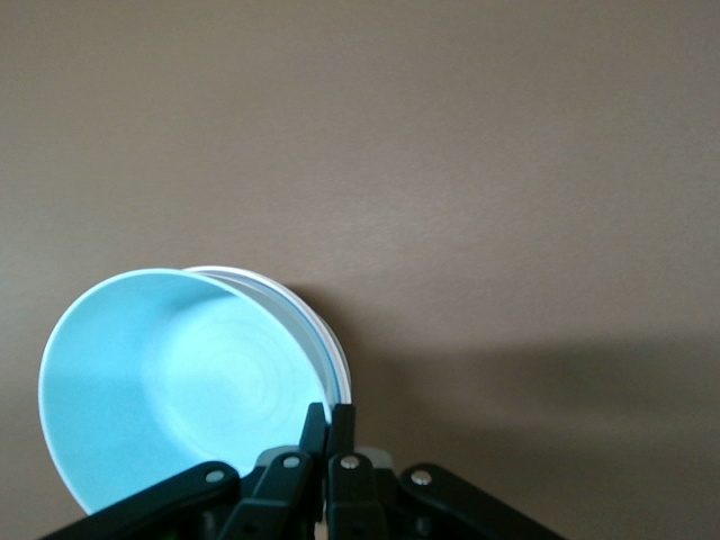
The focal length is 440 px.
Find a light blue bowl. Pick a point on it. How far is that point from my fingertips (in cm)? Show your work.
Where the fingertips would meet: pixel (334, 430), depth ≈ 16.4 cm
Light blue bowl: pixel (173, 370), depth ≈ 20.6 cm
Forward = object depth − fingertip depth = 20.6 − 16.4 = 4.2 cm
Right of the fingertips ≈ -7.9 cm
Down from the fingertips ≈ -1.3 cm
Total distance = √(forward² + right² + down²) = √(4.2² + (-7.9)² + (-1.3)²) = 9.0 cm
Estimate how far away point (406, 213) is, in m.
0.23
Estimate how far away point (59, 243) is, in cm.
27.6
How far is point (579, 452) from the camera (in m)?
0.20
